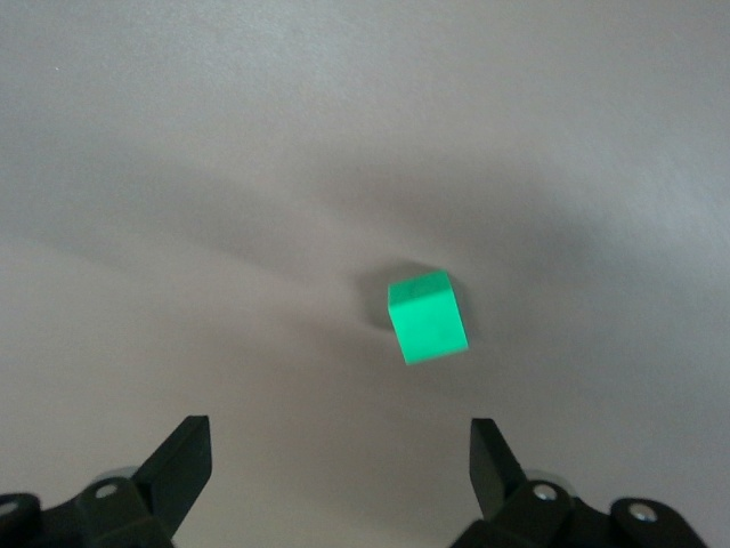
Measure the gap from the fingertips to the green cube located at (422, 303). 8.3 centimeters
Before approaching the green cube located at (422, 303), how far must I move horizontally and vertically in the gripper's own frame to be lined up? right: 3.7 centimeters / up: 4.5 centimeters
